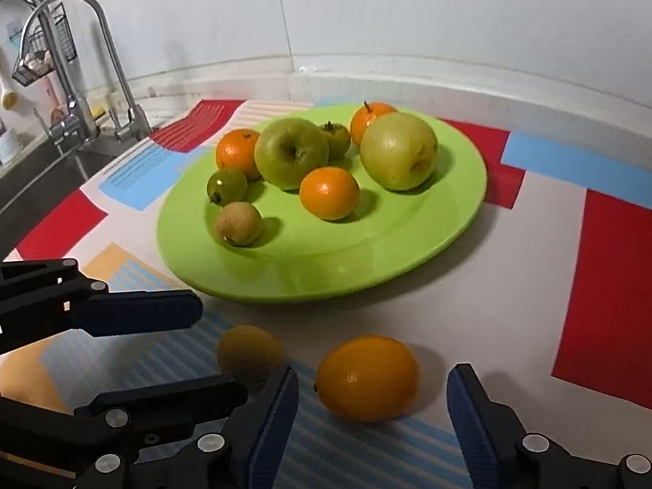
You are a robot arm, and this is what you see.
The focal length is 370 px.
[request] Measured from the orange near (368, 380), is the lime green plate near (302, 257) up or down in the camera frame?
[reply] up
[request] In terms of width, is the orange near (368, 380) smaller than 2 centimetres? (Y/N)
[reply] N
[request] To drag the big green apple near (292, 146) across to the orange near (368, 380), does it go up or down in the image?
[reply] down
